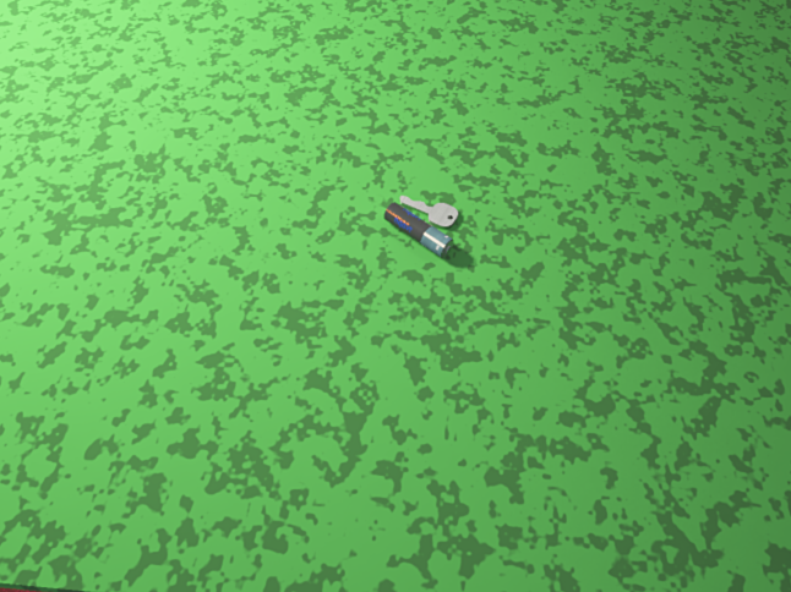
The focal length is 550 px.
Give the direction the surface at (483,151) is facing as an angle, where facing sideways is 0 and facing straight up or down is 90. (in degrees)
90
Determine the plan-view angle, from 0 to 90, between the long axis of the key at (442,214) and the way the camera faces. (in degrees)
56
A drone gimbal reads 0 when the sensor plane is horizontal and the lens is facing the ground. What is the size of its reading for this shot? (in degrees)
29
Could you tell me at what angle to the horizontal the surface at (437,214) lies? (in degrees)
1
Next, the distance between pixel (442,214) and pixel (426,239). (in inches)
1.2
